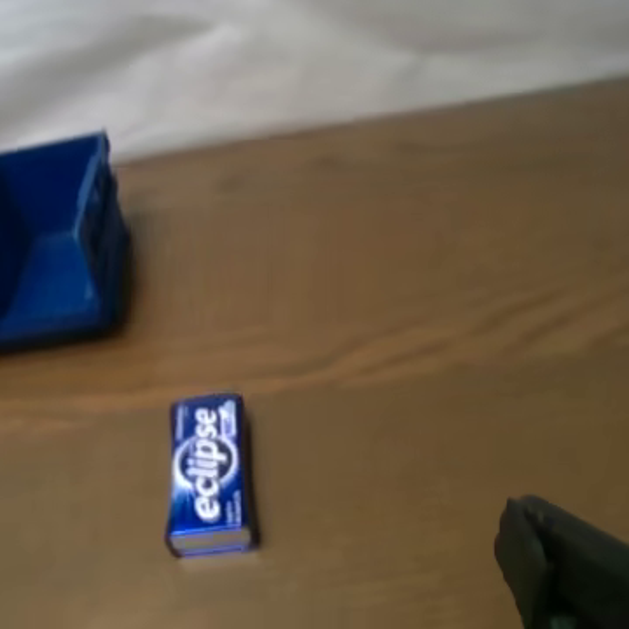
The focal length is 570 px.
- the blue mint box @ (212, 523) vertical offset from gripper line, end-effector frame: down by 120 mm
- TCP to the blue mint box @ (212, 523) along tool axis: 102 mm
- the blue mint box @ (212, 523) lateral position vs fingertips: left by 13 mm
